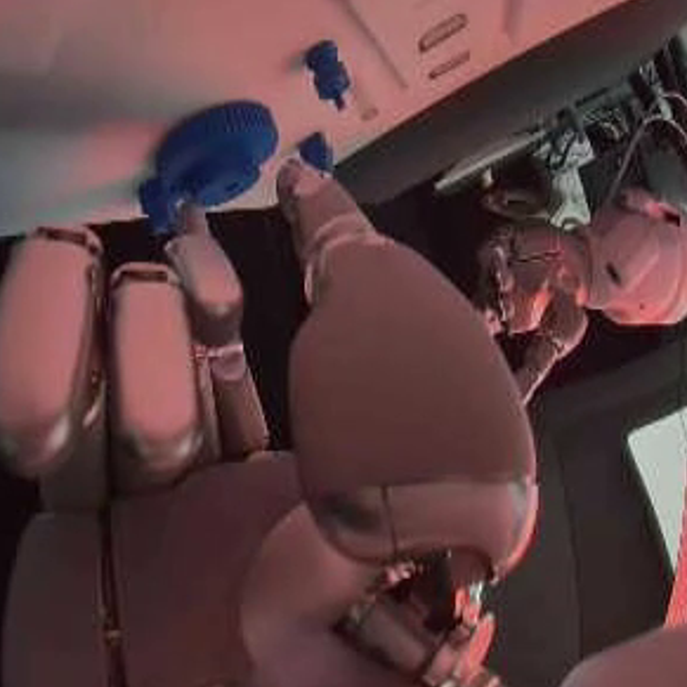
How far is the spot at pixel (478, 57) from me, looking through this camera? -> 15.1 centimetres.
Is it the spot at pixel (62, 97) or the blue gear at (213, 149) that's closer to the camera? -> The spot at pixel (62, 97).
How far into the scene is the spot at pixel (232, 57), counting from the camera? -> 8.2 centimetres.
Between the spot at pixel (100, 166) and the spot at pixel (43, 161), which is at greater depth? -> The spot at pixel (100, 166).
